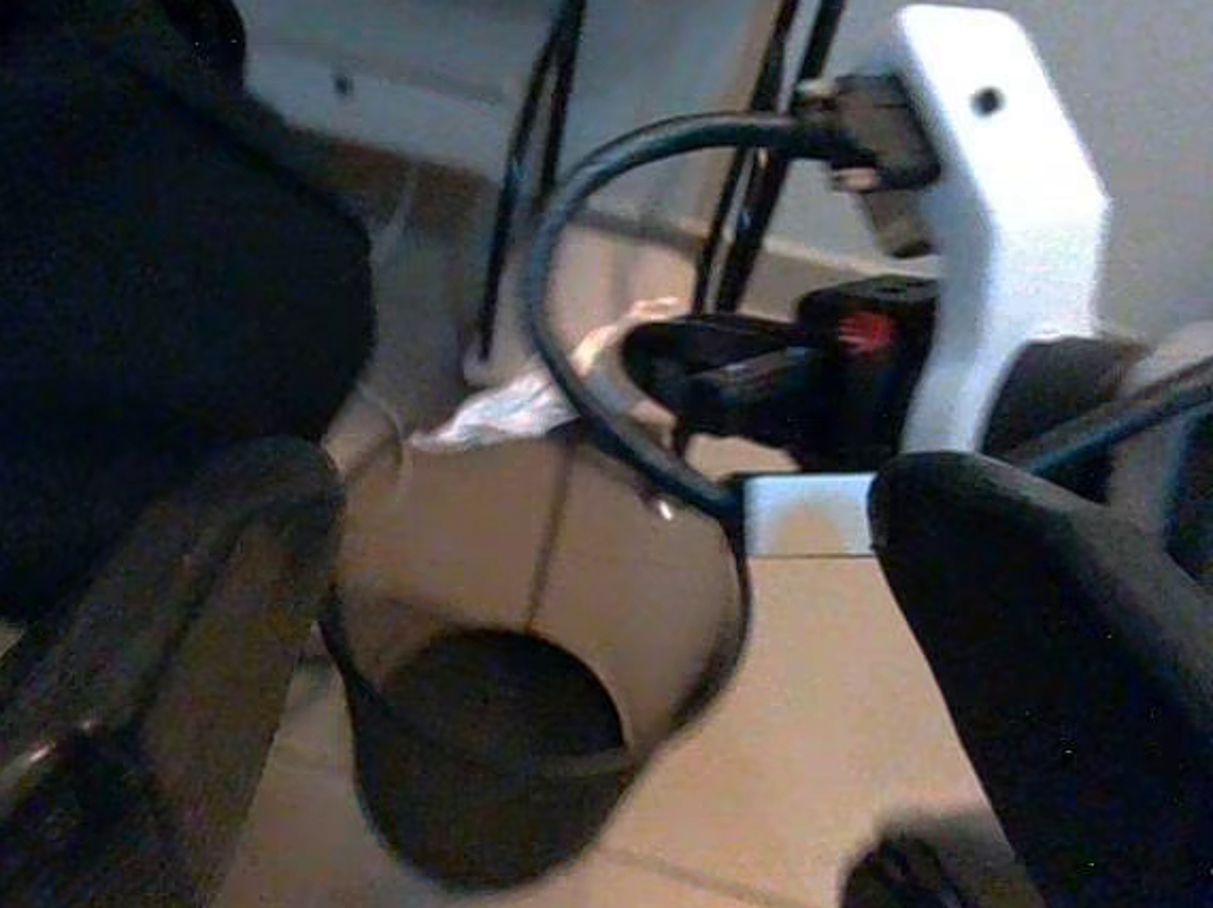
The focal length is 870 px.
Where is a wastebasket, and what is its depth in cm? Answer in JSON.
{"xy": [535, 617], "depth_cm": 73.3}
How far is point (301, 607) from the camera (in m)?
0.090
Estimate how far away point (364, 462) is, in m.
0.559
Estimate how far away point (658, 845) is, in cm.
66.5
